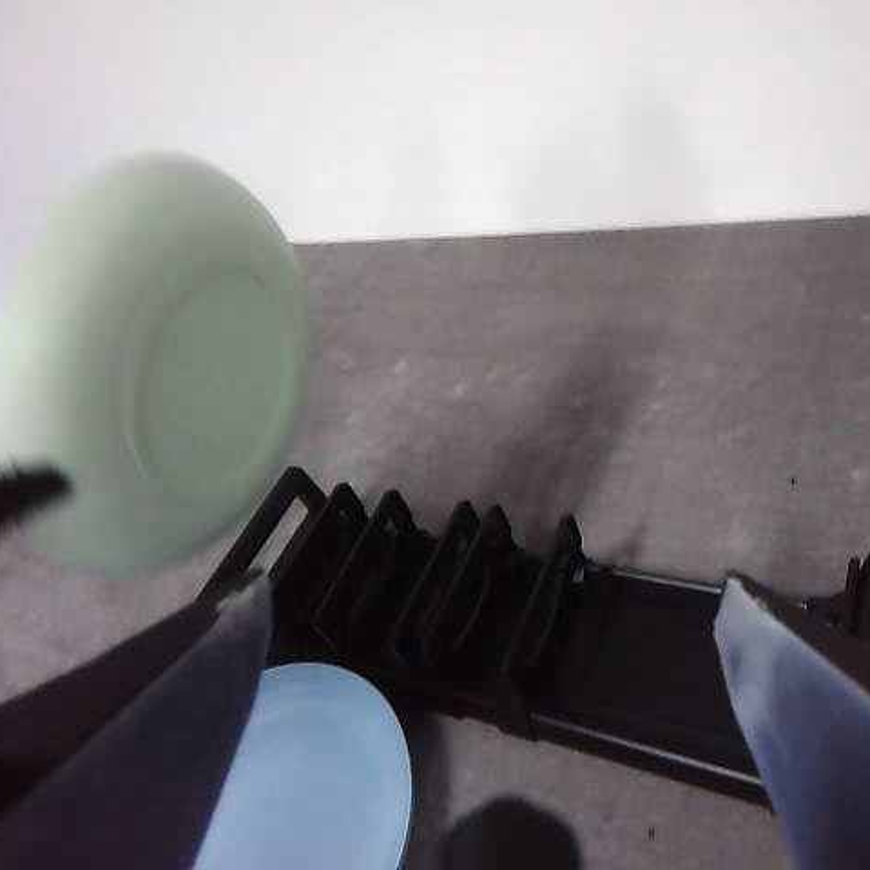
Operator: By how much should the gripper move forward to bring its tips level with the rack near [626, 660], in mm? A rough figure will do. Just the number.
Robot: 291
Operator: Would you say the end effector should go up or down, in its camera view, to point directly at the blue plate near [310, 771]?
Robot: down
Operator: Figure out whether the green plate near [147, 365] lies left or right of the hand.
Robot: left
Operator: How far away along the pointing direction is the blue plate near [310, 771] from the gripper fingertips, in mm? A rough figure will do. Just the number.
Robot: 286
Operator: How much do the fingers need to go left or right to get in line with the rack near [626, 660], in mm? A rough figure will do. Just the number. Use signs: + is right.
Robot: +78
